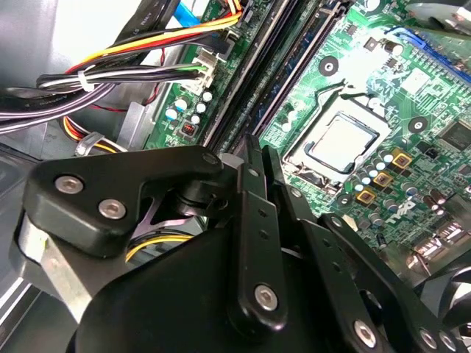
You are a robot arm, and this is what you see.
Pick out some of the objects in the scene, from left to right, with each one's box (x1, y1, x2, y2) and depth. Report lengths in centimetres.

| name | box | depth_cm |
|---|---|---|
| multicolored cable bundle | [38, 0, 242, 153] | 13.6 |
| green motherboard | [146, 0, 471, 247] | 20.7 |
| blue cable | [174, 1, 201, 27] | 13.4 |
| white power connector | [182, 49, 218, 96] | 16.6 |
| blue cable | [385, 26, 471, 85] | 15.5 |

